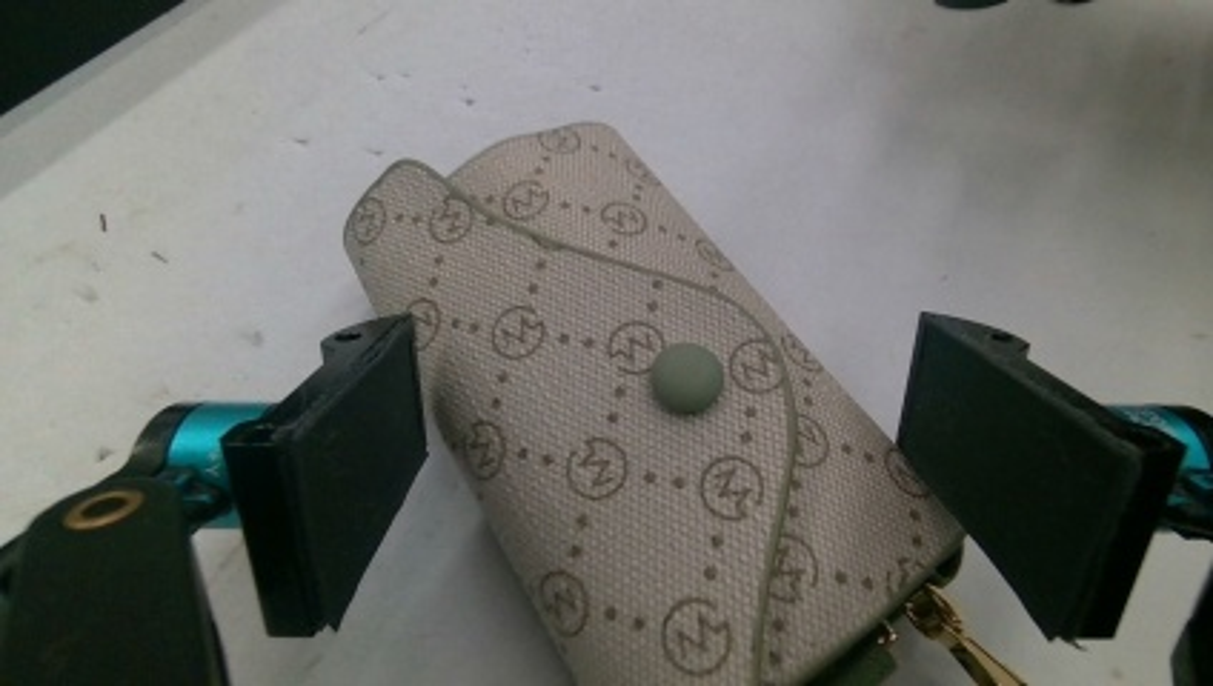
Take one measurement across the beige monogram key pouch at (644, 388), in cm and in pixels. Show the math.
Real size ≈ 5.6 cm
Edge pixels: (487, 512), (759, 299)
Apparent size = √((759 - 487)² + (512 - 299)²) = 345 px
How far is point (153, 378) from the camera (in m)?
0.121
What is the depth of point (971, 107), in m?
0.164
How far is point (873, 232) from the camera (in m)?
0.142
